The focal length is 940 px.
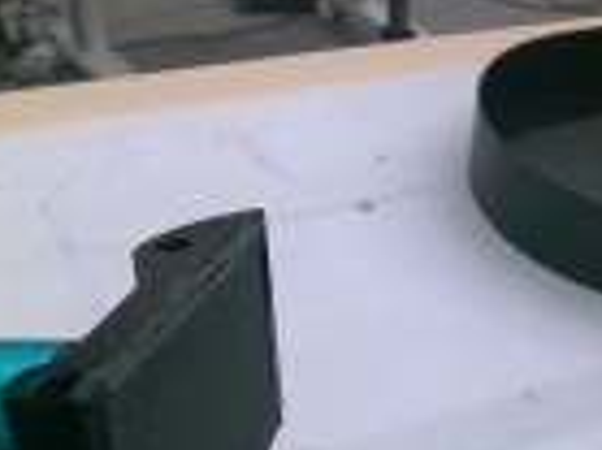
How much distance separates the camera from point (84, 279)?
11.42 inches

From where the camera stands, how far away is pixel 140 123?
370mm

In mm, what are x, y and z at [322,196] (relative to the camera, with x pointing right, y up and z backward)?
(9, 9, -326)

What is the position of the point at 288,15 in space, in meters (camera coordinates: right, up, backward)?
(-0.017, 0.465, -2.169)

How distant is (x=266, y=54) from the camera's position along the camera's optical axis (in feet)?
6.502

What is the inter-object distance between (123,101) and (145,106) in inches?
0.42

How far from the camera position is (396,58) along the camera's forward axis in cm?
42.9

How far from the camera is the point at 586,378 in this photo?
245mm

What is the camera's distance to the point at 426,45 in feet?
1.454

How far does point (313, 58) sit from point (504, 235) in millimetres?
161

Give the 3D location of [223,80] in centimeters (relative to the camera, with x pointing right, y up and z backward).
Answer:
(-2.9, 6.0, -40.9)

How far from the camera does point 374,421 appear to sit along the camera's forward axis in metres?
0.235

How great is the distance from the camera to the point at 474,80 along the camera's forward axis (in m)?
0.407

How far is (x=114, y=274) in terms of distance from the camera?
11.45 inches
